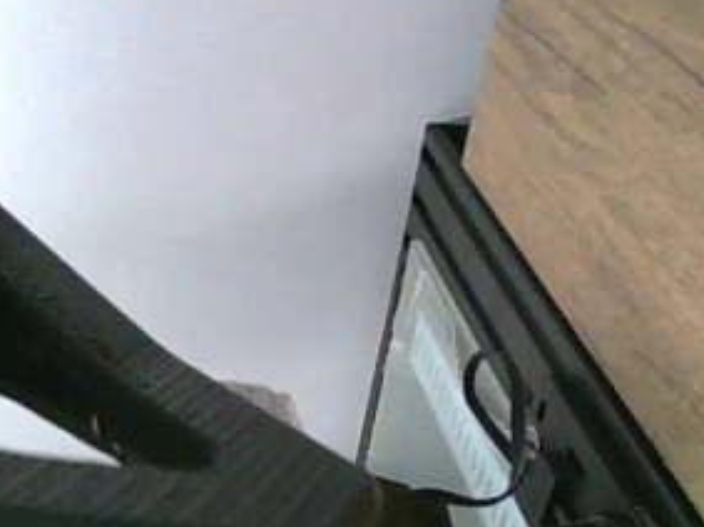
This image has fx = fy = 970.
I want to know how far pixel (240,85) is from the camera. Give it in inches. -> roughly 20.9 inches
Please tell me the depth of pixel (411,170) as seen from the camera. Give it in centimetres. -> roughly 58.4 centimetres
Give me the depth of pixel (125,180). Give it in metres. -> roughly 0.545 metres
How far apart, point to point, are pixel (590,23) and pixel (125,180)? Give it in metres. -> roughly 0.272 metres
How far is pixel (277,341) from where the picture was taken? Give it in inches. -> roughly 25.0 inches
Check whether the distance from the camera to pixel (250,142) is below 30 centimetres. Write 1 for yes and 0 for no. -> 0
